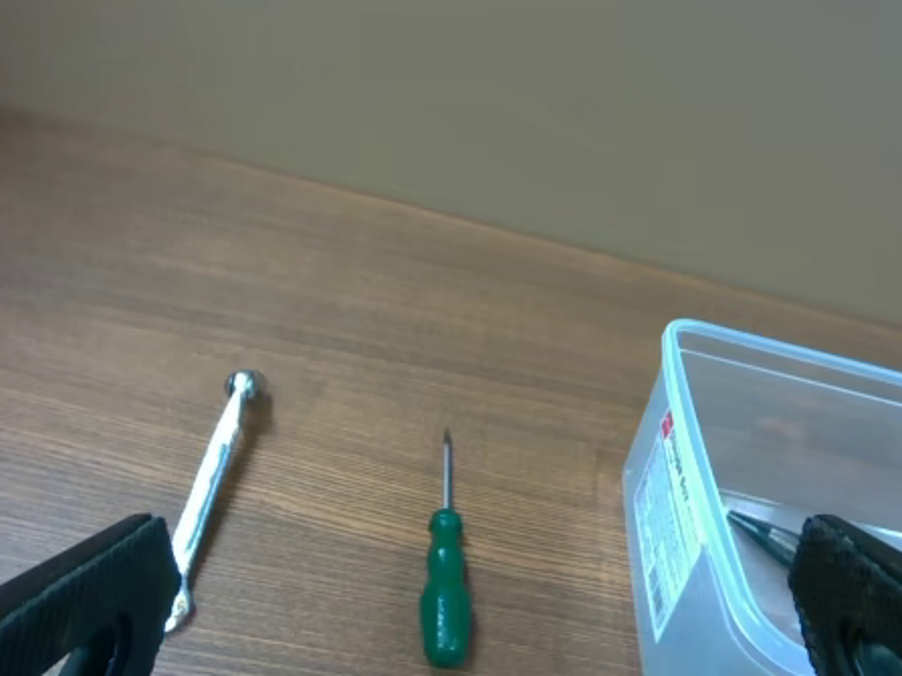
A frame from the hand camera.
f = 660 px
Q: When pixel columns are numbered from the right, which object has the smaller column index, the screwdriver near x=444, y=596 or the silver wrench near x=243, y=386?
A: The screwdriver.
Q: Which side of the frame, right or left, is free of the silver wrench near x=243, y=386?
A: Right.
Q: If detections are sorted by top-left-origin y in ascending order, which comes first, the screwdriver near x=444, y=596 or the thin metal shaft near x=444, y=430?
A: The thin metal shaft.
